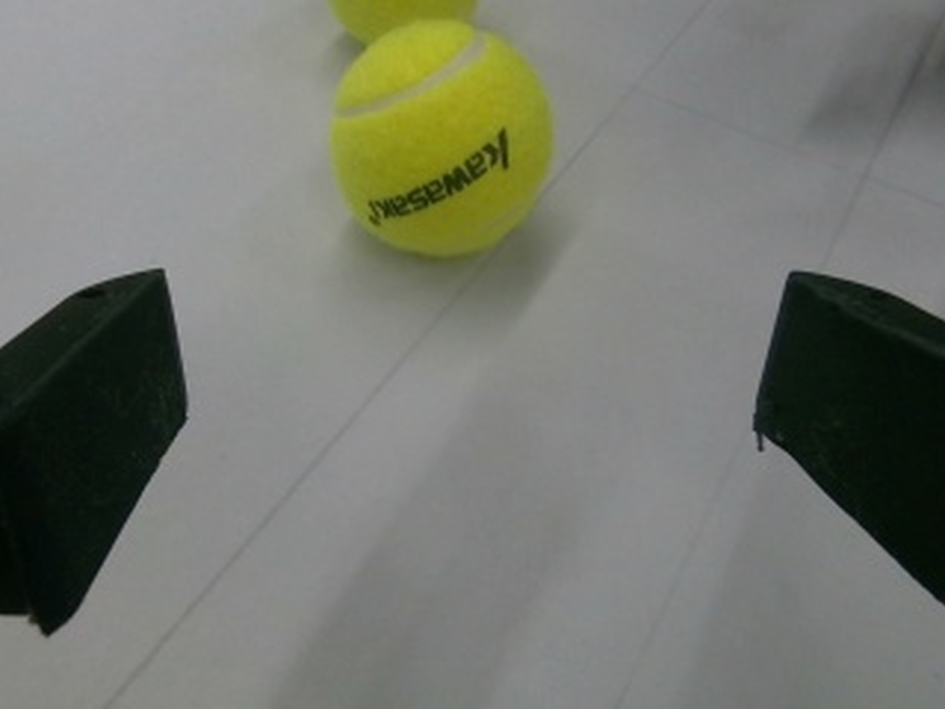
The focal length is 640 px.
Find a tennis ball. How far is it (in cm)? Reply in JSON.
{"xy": [441, 125], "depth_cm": 16.3}
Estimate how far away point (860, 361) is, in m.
0.071
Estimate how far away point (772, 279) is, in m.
0.208
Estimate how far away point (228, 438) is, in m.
0.175
